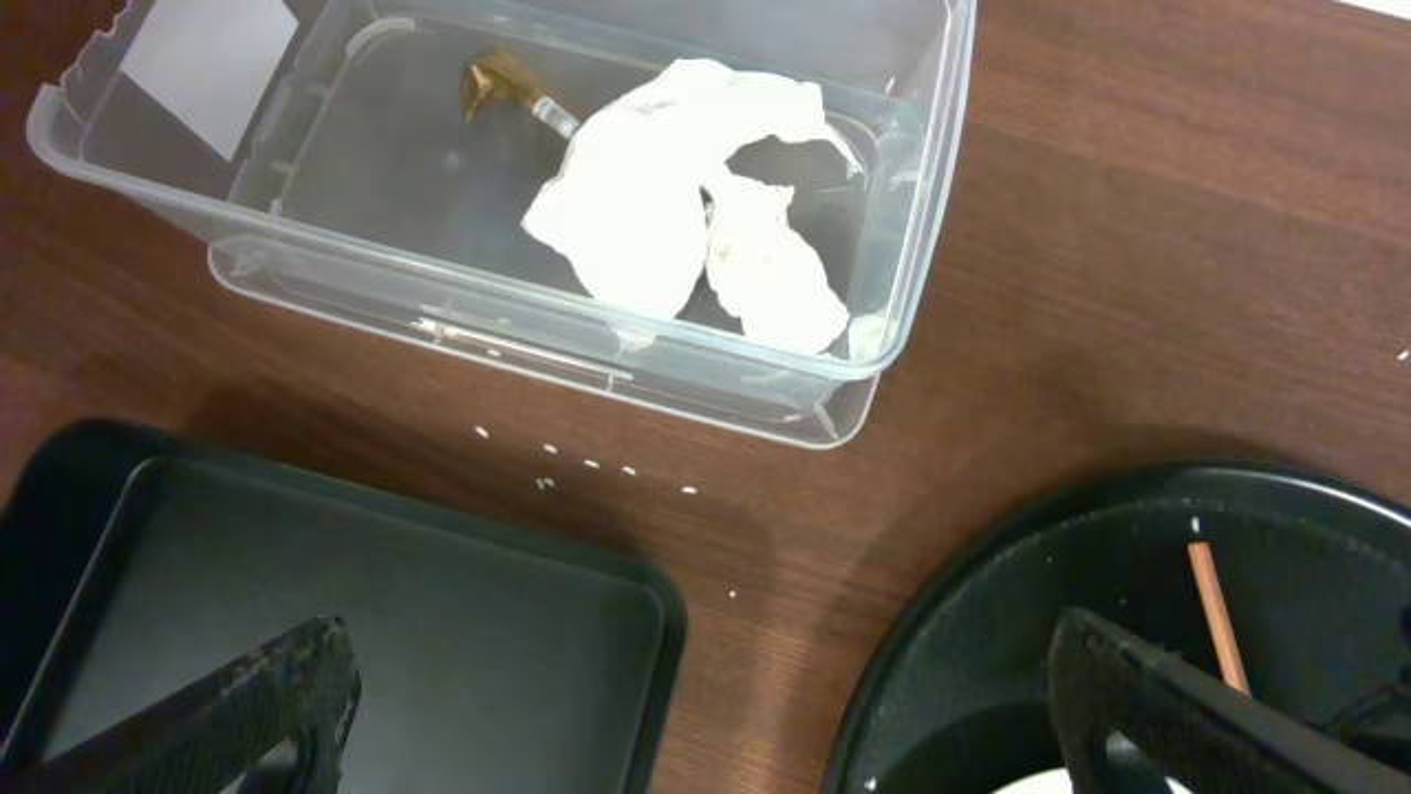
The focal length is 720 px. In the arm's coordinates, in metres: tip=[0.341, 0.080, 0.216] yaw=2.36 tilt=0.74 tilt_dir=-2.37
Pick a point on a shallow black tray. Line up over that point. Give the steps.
Shallow black tray: at (516, 629)
Where the gripper would land: (694, 620)
Offset right in the picture ≈ -0.076 m
Offset up in the picture ≈ -0.005 m
Picture right, in the arm's axes = (cos(yaw), sin(yaw)) = (cos(2.36), sin(2.36)) = (-0.710, 0.704)
Picture up, in the arm's axes = (-sin(yaw), cos(yaw)) = (-0.704, -0.710)
Move = offset right · picture right + offset up · picture up = -0.076 · (-0.710, 0.704) + (-0.005) · (-0.704, -0.710) = (0.057, -0.050) m
Target = tip + move = (0.341, 0.080) + (0.057, -0.050) = (0.398, 0.030) m
Distance to move = √(0.057² + (-0.050)²) = 0.076 m
Lined up already (within 0.02 m)? 0.076 ≥ 0.02, so no
